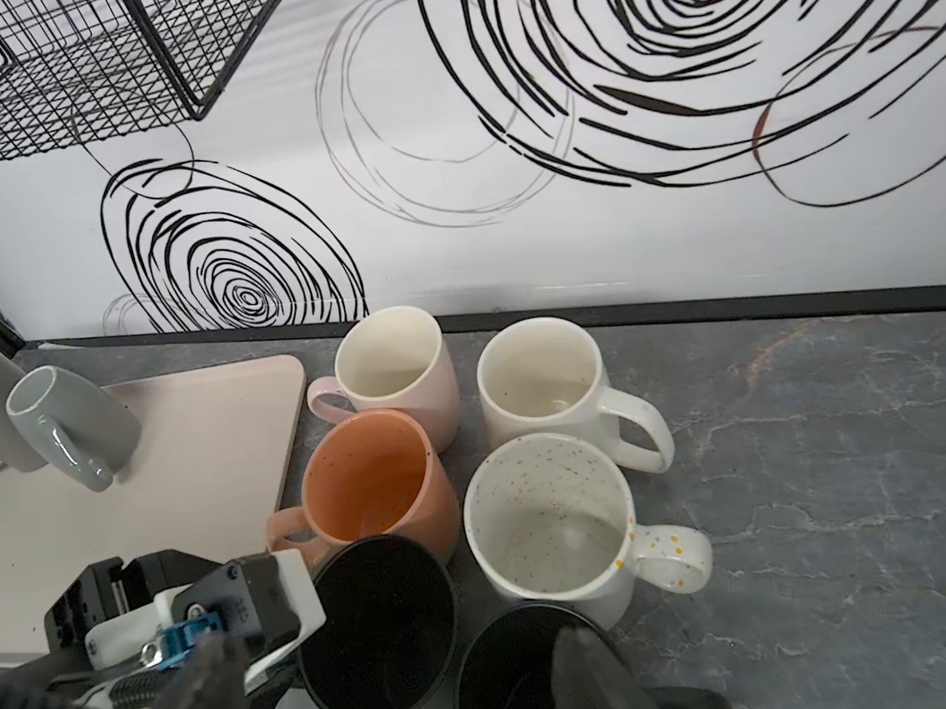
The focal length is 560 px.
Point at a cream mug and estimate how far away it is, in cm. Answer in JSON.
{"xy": [392, 359], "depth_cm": 43.8}
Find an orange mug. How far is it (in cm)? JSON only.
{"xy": [376, 487], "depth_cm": 42.3}
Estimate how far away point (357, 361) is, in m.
0.426
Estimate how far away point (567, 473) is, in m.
0.344
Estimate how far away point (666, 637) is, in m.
0.329
